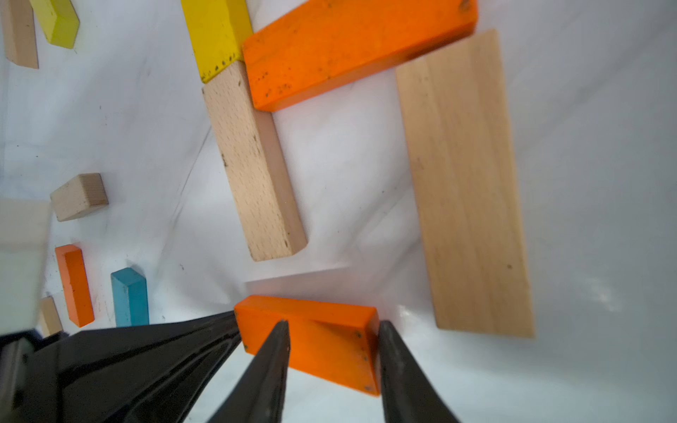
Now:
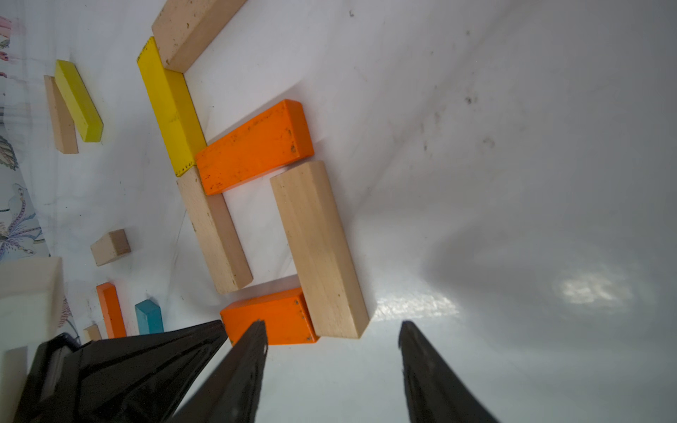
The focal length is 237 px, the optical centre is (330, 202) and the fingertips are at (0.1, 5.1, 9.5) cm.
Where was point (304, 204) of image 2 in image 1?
[470, 107]
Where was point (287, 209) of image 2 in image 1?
[428, 118]
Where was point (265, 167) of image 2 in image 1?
[390, 48]
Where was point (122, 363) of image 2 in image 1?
[120, 363]
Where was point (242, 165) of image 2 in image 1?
[339, 49]
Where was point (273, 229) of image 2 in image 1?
[359, 169]
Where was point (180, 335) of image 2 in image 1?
[196, 327]
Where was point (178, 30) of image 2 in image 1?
out of view
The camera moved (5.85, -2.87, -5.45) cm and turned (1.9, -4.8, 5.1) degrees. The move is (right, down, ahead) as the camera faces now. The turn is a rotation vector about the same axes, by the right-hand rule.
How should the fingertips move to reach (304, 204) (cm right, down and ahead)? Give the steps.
Same point in image 1: (470, 107)
Lens distortion: small
Corrected for the turn = (470, 107) rotated by (-1.9, 4.8, -5.1) degrees = (487, 98)
Parallax in x = 487 - 304 = 183 px
Pixels from centre = 487 - 330 = 157 px
Depth = (focal length * move right - pixels from centre * move ahead) / parallax = (237 * 5.85 - 157 * (-5.45)) / 183 = (1386.45 - (-855.65)) / 183 = 2242.1 / 183 = 12.3 cm
Right of the camera = (x - centre x) * depth / focal length = (304 - 330) * 12.3 / 237 = -1.3 cm
Down from the camera = (y - centre y) * depth / focal length = (204 - 202) * 12.3 / 237 = 0.1 cm
From the fingertips = (right, down, depth) - fingertips = (-1.3, 0.1, 12.3) - (0.1, 5.1, 9.5) = (-1.4, -5.0, 2.8) cm
If I closed now, would that point be between the fingertips? no
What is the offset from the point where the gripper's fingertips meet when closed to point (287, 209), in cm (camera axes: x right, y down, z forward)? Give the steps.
Same point in image 1: (428, 118)
Lens distortion: small
Corrected for the turn = (428, 118) rotated by (-1.9, 4.8, -5.1) degrees = (443, 114)
Parallax in x = 443 - 287 = 156 px
Pixels from centre = 443 - 330 = 113 px
Depth = (focal length * move right - pixels from centre * move ahead) / parallax = (237 * 5.85 - 113 * (-5.45)) / 156 = (1386.45 - (-615.85)) / 156 = 2002.3 / 156 = 12.8 cm
Right of the camera = (x - centre x) * depth / focal length = (287 - 330) * 12.8 / 237 = -2.3 cm
Down from the camera = (y - centre y) * depth / focal length = (209 - 202) * 12.8 / 237 = 0.4 cm
From the fingertips = (right, down, depth) - fingertips = (-2.3, 0.4, 12.8) - (0.1, 5.1, 9.5) = (-2.4, -4.7, 3.3) cm
If I closed now, would that point be between the fingertips? no
